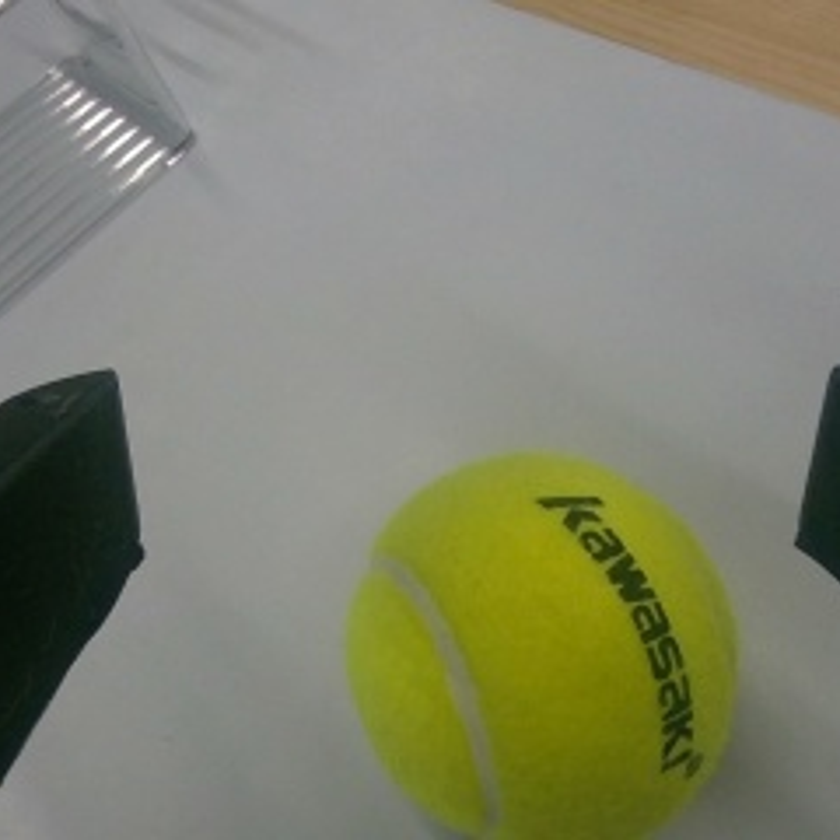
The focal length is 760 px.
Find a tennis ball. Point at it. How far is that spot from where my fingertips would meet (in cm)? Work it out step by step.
Where the fingertips would meet: pixel (475, 463), depth ≈ 11.2 cm
Tennis ball: pixel (544, 638), depth ≈ 10.5 cm
Ahead = object depth - fingertip depth = 10.5 - 11.2 = -0.7 cm
Right of the fingertips ≈ 0.9 cm
Down from the fingertips ≈ 2.4 cm
Straight-line distance = sqrt(ahead^2 + right^2 + down^2) = sqrt((-0.7)^2 + 0.9^2 + 2.4^2) = 2.7 cm
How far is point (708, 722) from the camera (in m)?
0.11
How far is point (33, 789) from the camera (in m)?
0.18
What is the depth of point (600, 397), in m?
0.19
